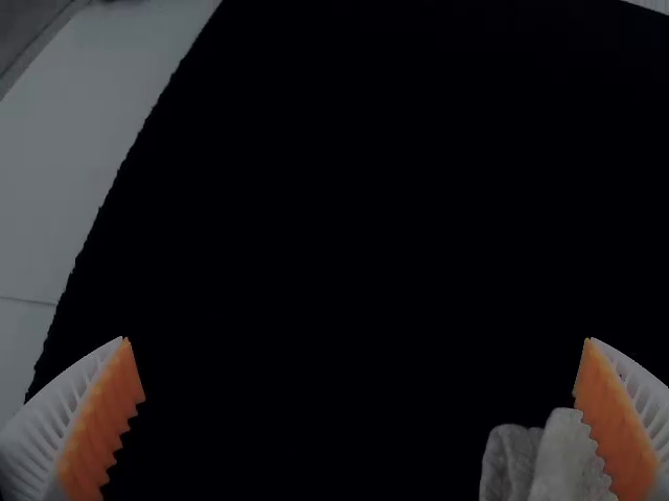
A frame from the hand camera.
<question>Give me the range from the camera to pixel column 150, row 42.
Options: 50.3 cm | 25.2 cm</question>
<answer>50.3 cm</answer>
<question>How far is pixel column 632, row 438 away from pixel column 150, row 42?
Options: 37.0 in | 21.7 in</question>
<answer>21.7 in</answer>
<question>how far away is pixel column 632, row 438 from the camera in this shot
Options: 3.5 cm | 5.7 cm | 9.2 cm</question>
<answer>9.2 cm</answer>
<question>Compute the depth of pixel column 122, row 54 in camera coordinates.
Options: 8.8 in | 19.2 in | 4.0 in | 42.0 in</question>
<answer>19.2 in</answer>
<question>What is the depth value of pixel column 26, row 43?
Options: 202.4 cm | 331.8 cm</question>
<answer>202.4 cm</answer>
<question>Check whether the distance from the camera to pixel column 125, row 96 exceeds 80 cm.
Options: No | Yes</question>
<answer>No</answer>
